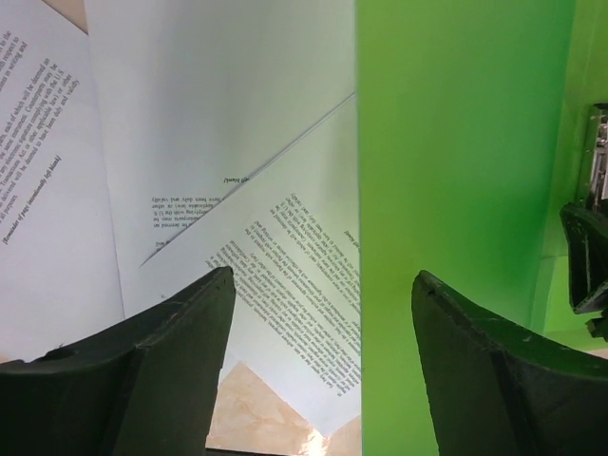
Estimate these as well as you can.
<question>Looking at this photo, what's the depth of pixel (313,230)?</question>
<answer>approximately 29 centimeters</answer>
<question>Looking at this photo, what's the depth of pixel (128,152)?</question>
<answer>approximately 25 centimeters</answer>
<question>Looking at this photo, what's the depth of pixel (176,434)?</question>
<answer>approximately 10 centimeters</answer>
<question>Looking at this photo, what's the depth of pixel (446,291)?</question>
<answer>approximately 12 centimeters</answer>
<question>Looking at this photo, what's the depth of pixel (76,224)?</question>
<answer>approximately 27 centimeters</answer>
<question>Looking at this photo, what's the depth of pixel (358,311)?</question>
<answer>approximately 31 centimeters</answer>
